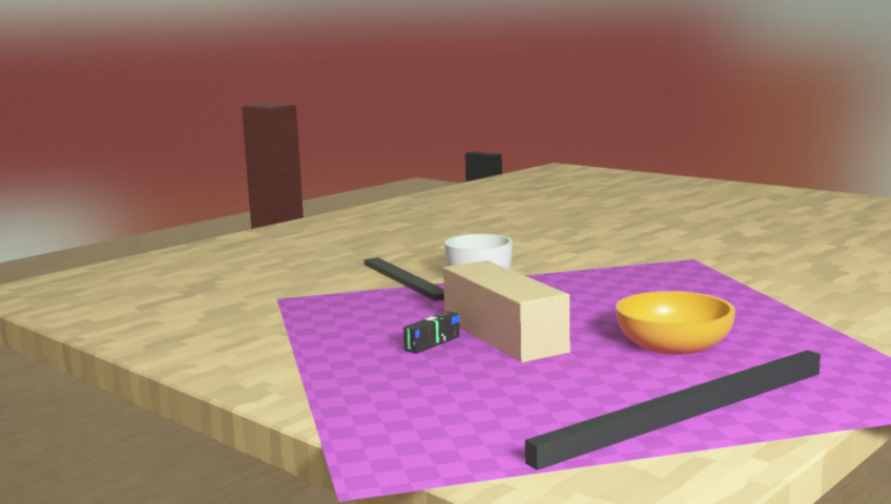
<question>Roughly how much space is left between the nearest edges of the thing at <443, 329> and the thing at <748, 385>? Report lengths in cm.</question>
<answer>19.9</answer>
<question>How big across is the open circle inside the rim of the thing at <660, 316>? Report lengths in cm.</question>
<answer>8.1</answer>
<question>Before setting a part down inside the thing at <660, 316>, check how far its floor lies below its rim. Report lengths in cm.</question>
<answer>2.3</answer>
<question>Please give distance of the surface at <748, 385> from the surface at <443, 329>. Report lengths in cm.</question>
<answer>23.7</answer>
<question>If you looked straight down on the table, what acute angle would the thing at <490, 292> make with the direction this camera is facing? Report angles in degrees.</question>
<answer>26</answer>
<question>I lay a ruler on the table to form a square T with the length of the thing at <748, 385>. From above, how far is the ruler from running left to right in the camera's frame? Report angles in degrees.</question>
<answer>57</answer>
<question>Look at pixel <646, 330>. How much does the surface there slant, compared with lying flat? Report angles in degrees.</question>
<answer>83</answer>
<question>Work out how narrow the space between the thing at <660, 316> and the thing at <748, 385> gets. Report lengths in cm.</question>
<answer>5.5</answer>
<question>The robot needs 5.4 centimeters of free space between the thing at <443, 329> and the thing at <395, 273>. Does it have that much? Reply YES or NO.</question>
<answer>YES.</answer>
